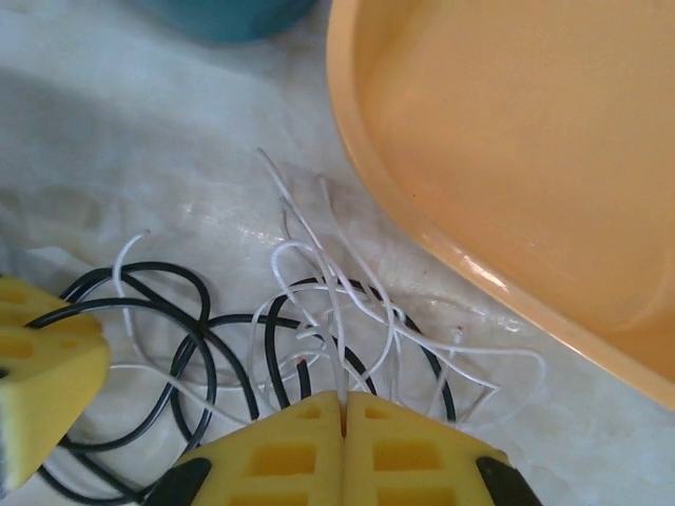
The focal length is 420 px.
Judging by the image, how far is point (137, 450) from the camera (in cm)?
16.1

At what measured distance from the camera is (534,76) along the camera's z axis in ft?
0.488

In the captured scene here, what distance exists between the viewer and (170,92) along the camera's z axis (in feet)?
0.498

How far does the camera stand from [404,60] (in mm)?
146

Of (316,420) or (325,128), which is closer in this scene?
(316,420)

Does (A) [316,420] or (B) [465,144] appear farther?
(B) [465,144]

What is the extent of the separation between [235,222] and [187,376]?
0.062m

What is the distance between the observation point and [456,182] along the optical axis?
0.498ft

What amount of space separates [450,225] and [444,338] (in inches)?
1.72

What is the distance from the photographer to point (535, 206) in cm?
15.2

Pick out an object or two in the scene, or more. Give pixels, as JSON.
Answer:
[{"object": "white cable", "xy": [333, 337]}]

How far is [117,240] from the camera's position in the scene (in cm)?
15.5

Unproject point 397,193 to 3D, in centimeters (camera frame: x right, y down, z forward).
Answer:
(1.3, -1.4, 9.0)

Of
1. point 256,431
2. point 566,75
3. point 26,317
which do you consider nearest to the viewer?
point 256,431

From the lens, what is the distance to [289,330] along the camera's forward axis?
158 millimetres

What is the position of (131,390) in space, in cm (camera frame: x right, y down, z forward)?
(-8.0, 5.2, 15.9)

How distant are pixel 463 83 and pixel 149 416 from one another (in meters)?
0.169

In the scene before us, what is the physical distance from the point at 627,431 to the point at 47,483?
224 mm
